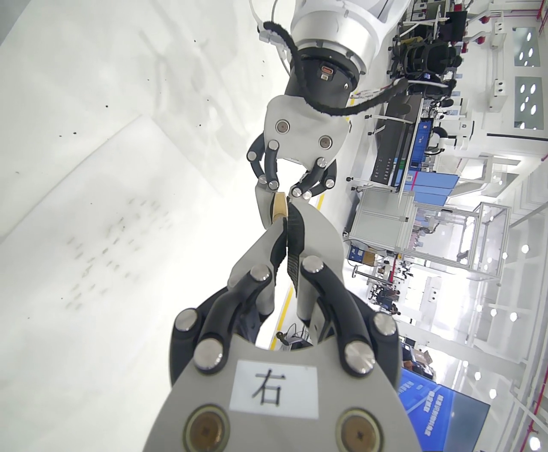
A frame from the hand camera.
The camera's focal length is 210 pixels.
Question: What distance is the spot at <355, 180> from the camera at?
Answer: Depth: 129.6 inches.

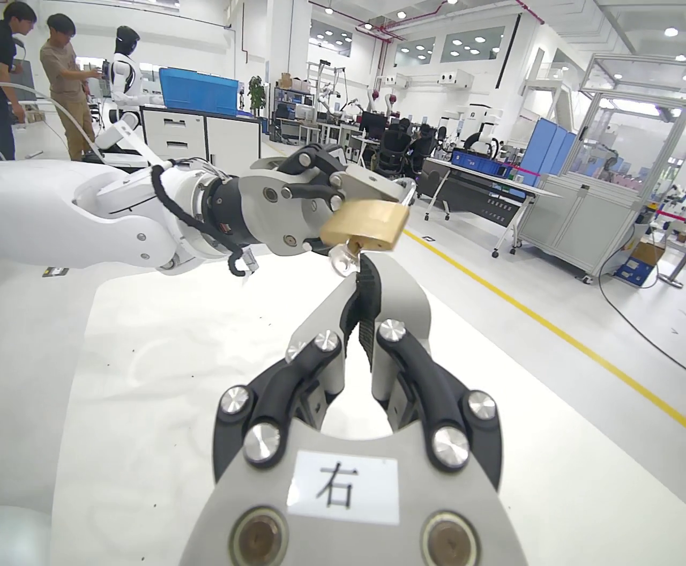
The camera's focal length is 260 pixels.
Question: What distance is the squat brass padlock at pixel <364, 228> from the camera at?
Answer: Depth: 6.0 inches.

